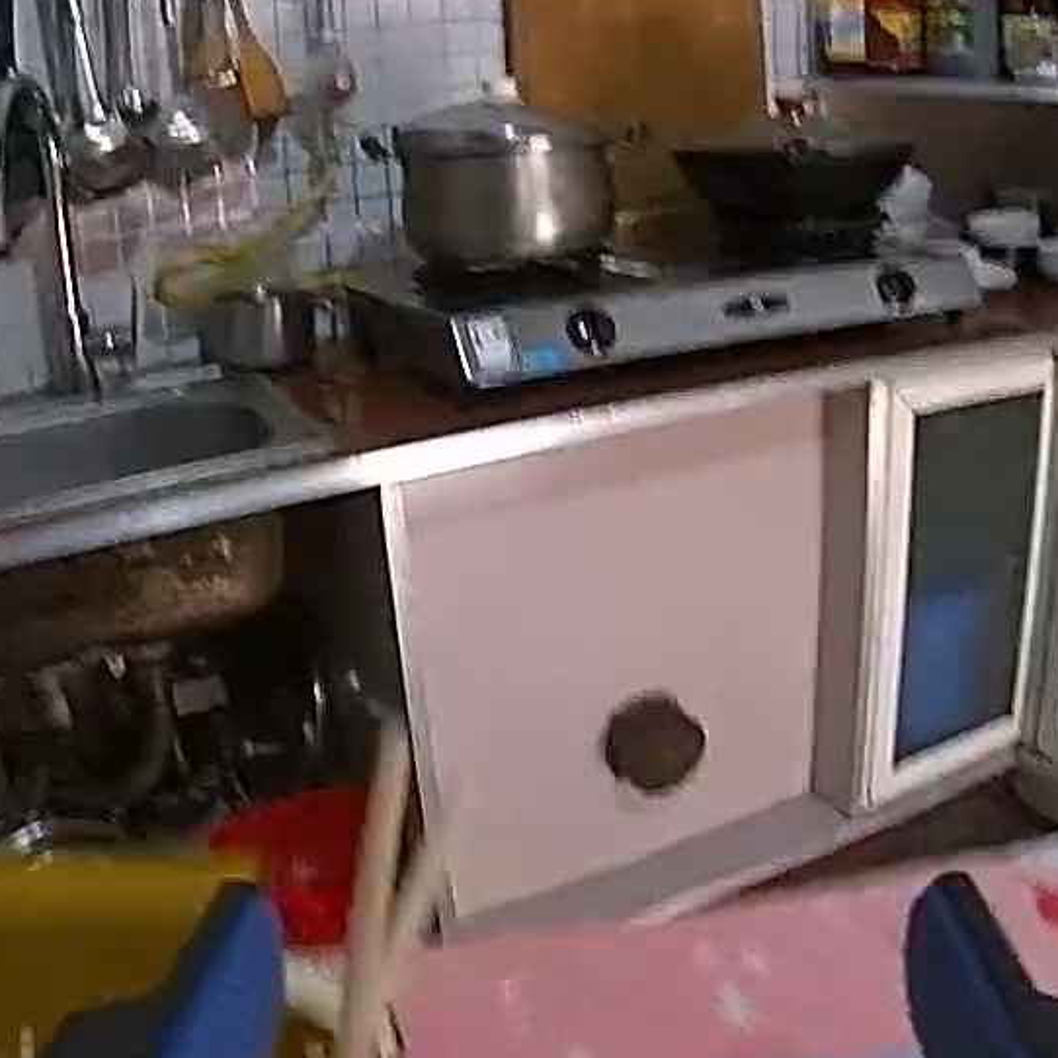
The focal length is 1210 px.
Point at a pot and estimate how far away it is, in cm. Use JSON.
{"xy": [502, 178], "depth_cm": 124.1}
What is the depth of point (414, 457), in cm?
109.0
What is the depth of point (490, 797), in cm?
132.9
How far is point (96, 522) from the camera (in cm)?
95.8
